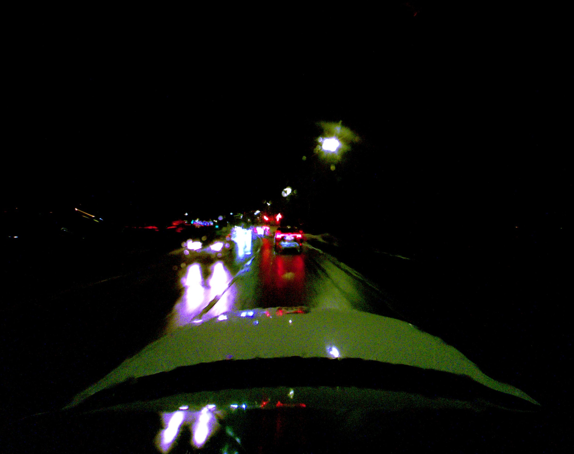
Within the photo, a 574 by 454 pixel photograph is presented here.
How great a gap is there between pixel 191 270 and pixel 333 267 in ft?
17.3

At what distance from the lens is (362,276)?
6394 mm

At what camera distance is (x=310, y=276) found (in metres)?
6.58

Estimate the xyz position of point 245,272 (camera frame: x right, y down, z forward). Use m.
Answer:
(-1.55, 1.58, 7.38)

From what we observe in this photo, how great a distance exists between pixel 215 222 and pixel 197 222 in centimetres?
1868

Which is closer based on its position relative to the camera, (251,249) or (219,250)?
(219,250)

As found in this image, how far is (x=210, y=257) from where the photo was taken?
37.0 feet

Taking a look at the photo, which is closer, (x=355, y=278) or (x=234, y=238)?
(x=355, y=278)

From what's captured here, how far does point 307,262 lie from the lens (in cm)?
905

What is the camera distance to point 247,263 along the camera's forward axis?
9090 mm

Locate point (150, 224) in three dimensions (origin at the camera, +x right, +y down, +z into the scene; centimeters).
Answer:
(-1284, -7, 1966)

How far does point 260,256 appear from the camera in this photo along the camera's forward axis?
11098 millimetres

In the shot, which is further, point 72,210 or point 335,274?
point 72,210

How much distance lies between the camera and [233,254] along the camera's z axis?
1220cm

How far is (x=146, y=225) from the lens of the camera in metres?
18.9

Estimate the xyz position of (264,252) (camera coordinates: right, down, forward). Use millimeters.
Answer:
(-1526, 1562, 12554)

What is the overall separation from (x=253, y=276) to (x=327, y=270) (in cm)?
250

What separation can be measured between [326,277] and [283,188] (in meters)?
33.2

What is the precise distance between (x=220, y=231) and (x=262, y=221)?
26.7 m

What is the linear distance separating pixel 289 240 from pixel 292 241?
163 mm

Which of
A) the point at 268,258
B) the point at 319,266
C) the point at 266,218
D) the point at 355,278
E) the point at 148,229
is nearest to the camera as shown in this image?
the point at 355,278

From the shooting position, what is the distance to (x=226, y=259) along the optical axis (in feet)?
38.4

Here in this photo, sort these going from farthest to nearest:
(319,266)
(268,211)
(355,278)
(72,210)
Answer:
(268,211), (72,210), (319,266), (355,278)
